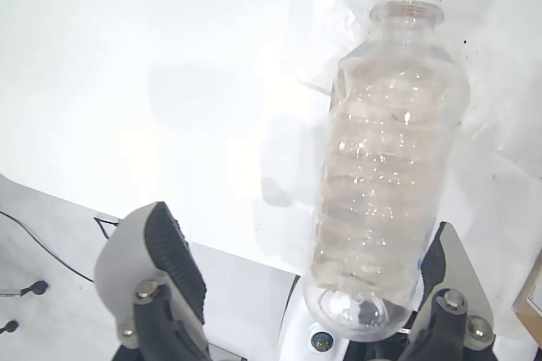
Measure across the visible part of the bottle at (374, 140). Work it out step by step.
True span ≈ 5.3 cm
Endpoints: (329, 129), (446, 158)
Span in pixels = √((446 - 329)² + (158 - 129)²) = 121 px
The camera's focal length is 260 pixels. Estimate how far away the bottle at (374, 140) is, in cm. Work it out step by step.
Distance from the camera = focal length · true span / span in pixels = 260 · 5.3 / 121 = 11.4 cm
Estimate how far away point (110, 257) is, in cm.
9.1
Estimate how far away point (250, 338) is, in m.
1.04
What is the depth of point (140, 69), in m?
0.17
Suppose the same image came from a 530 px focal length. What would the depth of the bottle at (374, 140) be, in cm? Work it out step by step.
Distance from the camera = focal length · true span / span in pixels = 530 · 5.3 / 121 = 23.2 cm
